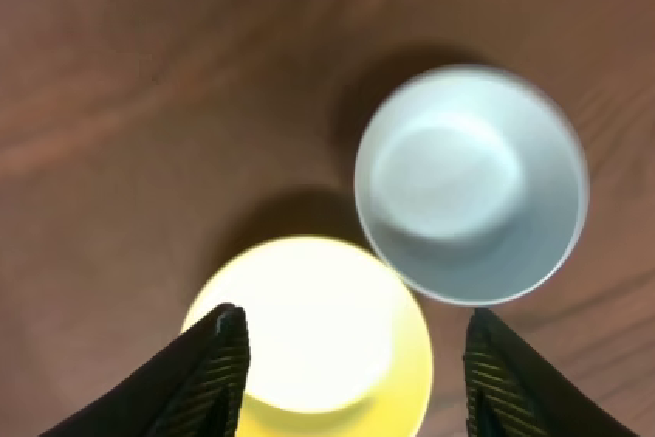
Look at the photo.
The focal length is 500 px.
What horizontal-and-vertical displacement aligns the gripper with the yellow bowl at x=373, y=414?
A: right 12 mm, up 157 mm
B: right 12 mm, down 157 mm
B
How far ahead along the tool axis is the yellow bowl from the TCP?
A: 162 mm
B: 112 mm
B
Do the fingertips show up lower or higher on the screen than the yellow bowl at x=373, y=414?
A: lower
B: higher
B
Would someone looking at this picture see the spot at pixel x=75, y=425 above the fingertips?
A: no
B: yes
A
